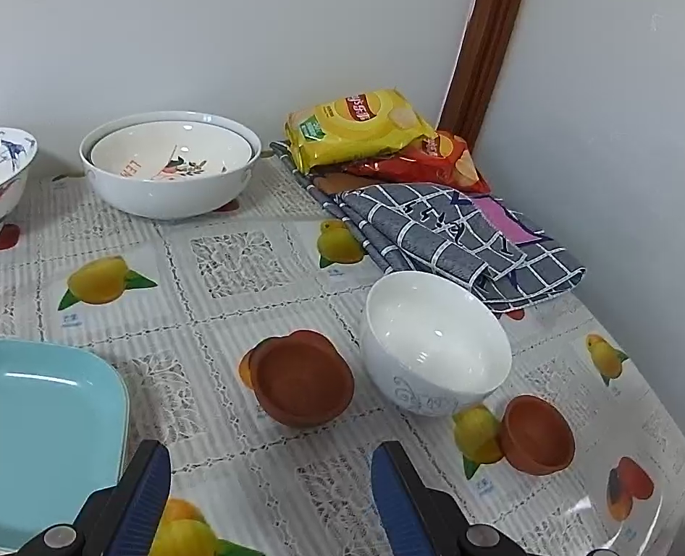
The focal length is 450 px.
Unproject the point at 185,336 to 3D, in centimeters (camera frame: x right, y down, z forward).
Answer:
(-12.0, 4.4, 32.5)

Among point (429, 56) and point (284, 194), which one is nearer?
point (284, 194)

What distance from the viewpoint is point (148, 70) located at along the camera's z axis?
0.47 meters

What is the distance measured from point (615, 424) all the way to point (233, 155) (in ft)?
1.67

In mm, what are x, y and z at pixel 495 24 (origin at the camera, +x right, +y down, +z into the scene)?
(276, -438, 645)

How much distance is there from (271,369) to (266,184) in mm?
299

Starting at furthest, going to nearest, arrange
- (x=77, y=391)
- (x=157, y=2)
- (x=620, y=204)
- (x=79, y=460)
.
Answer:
1. (x=620, y=204)
2. (x=157, y=2)
3. (x=77, y=391)
4. (x=79, y=460)

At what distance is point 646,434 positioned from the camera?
15.12 inches

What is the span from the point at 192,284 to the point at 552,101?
617 millimetres

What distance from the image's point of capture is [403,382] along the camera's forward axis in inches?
11.24

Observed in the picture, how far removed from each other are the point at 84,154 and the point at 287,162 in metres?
0.27

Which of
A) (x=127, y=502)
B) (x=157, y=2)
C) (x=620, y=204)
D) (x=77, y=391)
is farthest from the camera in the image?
(x=620, y=204)

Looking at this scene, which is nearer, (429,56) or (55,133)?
(55,133)

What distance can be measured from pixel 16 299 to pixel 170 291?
0.14 meters

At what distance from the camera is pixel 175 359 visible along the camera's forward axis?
0.31m

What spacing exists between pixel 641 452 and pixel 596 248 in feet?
1.15

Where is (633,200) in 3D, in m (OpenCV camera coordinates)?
(0.434, -0.127, 0.551)

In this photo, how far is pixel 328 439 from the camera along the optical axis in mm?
293

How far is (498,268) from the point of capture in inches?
18.45

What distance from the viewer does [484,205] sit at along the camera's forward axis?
1.814ft

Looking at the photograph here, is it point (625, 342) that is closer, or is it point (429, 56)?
point (625, 342)

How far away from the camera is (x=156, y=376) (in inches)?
11.42

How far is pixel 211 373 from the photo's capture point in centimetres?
30.6
